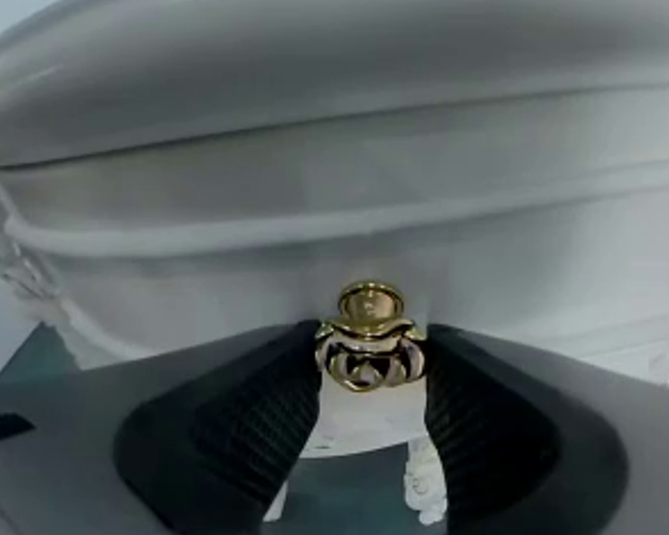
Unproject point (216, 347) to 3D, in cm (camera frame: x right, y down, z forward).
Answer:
(-3.2, 2.3, 9.6)

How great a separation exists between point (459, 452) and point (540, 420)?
1.68 inches

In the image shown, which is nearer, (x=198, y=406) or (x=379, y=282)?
(x=198, y=406)

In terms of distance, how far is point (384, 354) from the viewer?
0.11 m

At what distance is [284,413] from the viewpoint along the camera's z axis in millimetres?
104

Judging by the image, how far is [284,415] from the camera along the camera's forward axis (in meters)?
0.10

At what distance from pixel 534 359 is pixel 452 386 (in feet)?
0.08

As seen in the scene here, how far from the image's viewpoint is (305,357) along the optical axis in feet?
0.37

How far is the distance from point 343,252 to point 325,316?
0.083 ft

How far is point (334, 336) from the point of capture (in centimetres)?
11.2

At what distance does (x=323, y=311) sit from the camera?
4.47 inches

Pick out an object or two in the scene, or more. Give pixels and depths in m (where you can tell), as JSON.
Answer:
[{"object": "drawer", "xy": [561, 214]}, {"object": "knob", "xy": [368, 334], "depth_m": 0.110}]

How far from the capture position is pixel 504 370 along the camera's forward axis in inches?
3.21

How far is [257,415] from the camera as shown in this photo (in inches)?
3.55

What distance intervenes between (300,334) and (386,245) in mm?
39

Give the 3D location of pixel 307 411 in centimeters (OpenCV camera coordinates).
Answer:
(-1.0, 4.8, 11.9)

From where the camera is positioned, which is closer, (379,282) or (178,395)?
(178,395)
